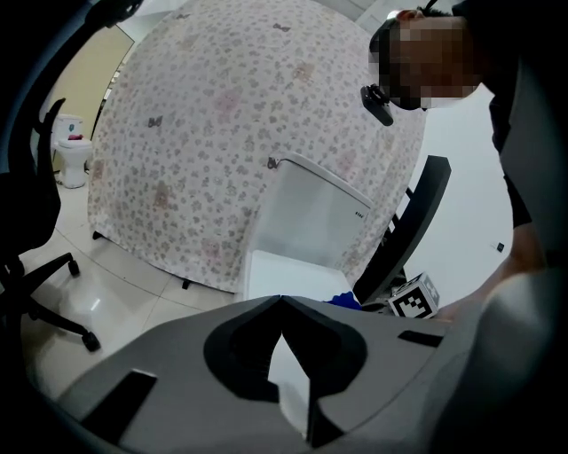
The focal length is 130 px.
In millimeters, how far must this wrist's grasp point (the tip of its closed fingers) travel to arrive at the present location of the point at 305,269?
291

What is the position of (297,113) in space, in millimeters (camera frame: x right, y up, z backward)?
(51, 450, -445)

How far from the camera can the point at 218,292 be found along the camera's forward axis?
60.2 cm

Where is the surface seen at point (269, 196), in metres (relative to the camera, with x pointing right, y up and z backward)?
(-0.042, 0.080, -0.358)

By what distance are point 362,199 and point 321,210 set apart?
15.0 centimetres

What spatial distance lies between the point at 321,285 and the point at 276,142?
0.53 meters

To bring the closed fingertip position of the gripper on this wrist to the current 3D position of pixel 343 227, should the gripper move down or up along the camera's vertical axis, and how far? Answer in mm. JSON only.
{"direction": "up", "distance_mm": 48}

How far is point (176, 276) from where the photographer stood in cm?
54.0

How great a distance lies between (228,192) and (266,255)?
1.064ft

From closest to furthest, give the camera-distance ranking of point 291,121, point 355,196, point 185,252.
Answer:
point 355,196
point 291,121
point 185,252

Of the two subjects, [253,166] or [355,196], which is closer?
[355,196]

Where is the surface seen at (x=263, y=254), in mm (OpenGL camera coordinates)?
(-59, -76, -354)

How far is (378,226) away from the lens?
79.2 centimetres

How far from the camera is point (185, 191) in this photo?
47.8 cm

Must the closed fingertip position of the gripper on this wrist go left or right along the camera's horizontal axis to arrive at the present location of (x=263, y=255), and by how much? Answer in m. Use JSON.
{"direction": "left", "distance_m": 0.066}

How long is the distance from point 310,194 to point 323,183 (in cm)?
4.9

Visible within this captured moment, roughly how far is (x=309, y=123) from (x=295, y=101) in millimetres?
108

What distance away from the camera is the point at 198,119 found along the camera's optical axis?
38.5cm

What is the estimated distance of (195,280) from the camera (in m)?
0.56

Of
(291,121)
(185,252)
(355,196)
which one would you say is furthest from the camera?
(185,252)

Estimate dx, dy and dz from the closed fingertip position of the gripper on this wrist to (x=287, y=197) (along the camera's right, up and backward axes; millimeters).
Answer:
(0, 129, -240)

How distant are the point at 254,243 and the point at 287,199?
16.0 cm

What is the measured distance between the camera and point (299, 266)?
0.38 meters

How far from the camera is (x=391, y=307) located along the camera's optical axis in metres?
0.16

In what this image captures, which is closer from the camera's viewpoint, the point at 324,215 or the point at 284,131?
the point at 324,215

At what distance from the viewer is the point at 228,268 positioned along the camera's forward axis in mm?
634

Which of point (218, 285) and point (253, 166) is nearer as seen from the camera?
point (253, 166)
